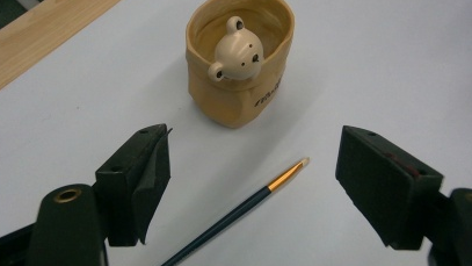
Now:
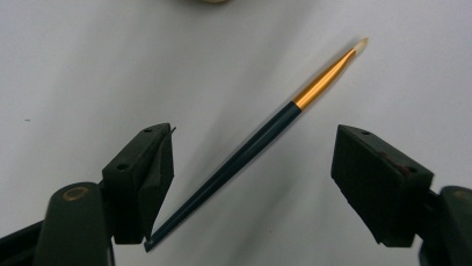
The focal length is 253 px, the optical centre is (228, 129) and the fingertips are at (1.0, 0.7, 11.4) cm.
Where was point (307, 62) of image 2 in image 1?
[276, 165]
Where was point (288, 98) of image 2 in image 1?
[263, 184]
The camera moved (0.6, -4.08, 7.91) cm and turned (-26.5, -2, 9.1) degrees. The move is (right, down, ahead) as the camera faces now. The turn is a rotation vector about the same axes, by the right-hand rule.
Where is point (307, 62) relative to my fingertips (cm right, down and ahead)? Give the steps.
In image 1: (276, 165)
Lens distortion: small
Without the rotation = (276, 165) rotated by (26.5, 2, -9.1) degrees = (284, 36)
Parallax in y = 36 - 62 = -26 px
Pixels from centre = 36 - 129 = -93 px
Depth = (focal length * move down - pixels from centre * move ahead) / parallax = (253 * (-4.08) - (-93) * 7.91) / (-26) = (-1032.24 - (-735.63)) / (-26) = -296.61 / (-26) = 11.4 cm
Right of the camera = (x - centre x) * depth / focal length = (307 - 228) * 11.4 / 253 = 3.6 cm
Down from the camera = (y - centre y) * depth / focal length = (62 - 129) * 11.4 / 253 = -3.0 cm
Offset = (right, down, depth) - fingertips = (3.6, -3.0, 11.4) - (1.0, 0.7, 11.4) = (2.6, -3.7, 0.0) cm
If I closed now, would that point be between the fingertips? no
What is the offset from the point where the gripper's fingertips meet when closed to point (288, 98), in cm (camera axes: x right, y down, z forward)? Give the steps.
In image 1: (263, 184)
Lens distortion: small
Without the rotation = (263, 184) rotated by (26.5, 2, -9.1) degrees = (272, 58)
Parallax in y = 58 - 98 = -40 px
Pixels from centre = 58 - 129 = -71 px
Depth = (focal length * move down - pixels from centre * move ahead) / parallax = (253 * (-4.08) - (-71) * 7.91) / (-40) = (-1032.24 - (-561.61)) / (-40) = -470.63 / (-40) = 11.8 cm
Right of the camera = (x - centre x) * depth / focal length = (288 - 228) * 11.8 / 253 = 2.8 cm
Down from the camera = (y - centre y) * depth / focal length = (98 - 129) * 11.8 / 253 = -1.4 cm
Offset = (right, down, depth) - fingertips = (2.8, -1.4, 11.8) - (1.0, 0.7, 11.4) = (1.8, -2.1, 0.4) cm
If I closed now, would that point be between the fingertips? no
